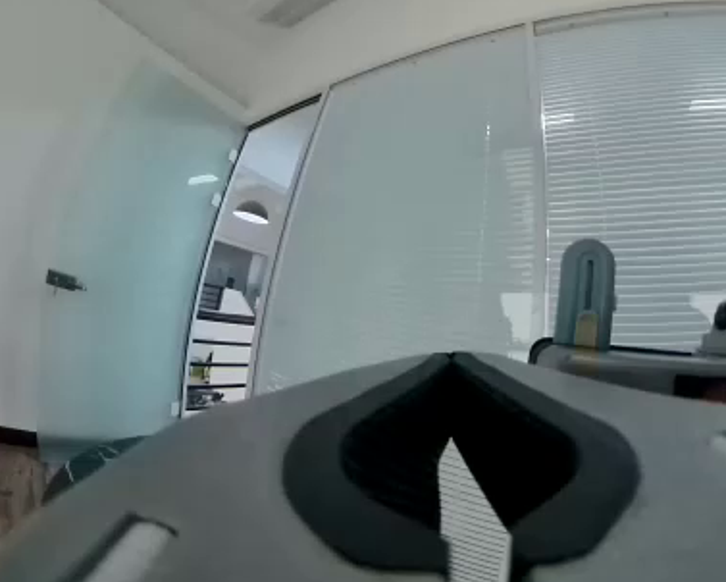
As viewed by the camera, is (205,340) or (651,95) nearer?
(651,95)

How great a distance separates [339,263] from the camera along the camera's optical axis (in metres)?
1.136

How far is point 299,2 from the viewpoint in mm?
1810

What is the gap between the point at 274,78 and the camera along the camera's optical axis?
199.0cm

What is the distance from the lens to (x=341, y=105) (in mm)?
1342

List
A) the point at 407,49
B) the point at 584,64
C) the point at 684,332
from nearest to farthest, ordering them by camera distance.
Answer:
the point at 684,332, the point at 584,64, the point at 407,49

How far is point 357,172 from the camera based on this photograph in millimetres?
1164

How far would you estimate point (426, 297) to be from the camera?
2.908 feet

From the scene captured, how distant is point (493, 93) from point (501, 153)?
0.904ft

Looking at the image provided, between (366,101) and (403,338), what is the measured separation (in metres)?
1.098

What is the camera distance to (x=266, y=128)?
1976 mm

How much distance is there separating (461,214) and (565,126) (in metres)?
0.444

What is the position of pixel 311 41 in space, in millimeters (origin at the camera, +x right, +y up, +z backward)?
(-539, 1874, -1803)

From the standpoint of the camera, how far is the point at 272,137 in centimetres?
204.8

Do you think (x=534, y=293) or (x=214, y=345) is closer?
(x=534, y=293)

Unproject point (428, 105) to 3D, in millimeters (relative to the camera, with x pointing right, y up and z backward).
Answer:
(230, 738, -984)

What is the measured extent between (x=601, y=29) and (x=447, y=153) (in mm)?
794
